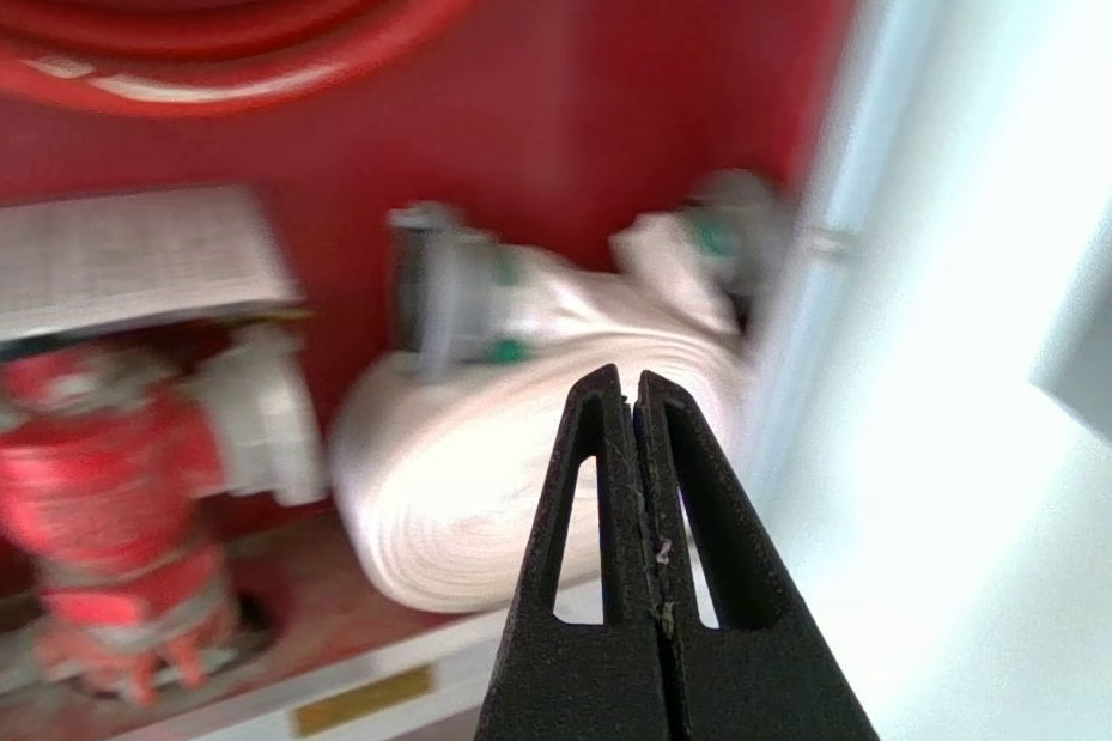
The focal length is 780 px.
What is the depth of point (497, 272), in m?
0.44
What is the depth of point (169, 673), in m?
0.46
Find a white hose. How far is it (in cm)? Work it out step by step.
Position in the image: (441, 445)
Edge pixels: (353, 543), (676, 308)
Span in pixels = √((676 − 353)² + (543 − 308)²) = 399 px
True span ≈ 25.5 cm
Distance from the camera = focal length × true span ÷ span in pixels = 780 × 25.5 ÷ 399 = 49.8 cm
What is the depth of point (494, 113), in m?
0.48
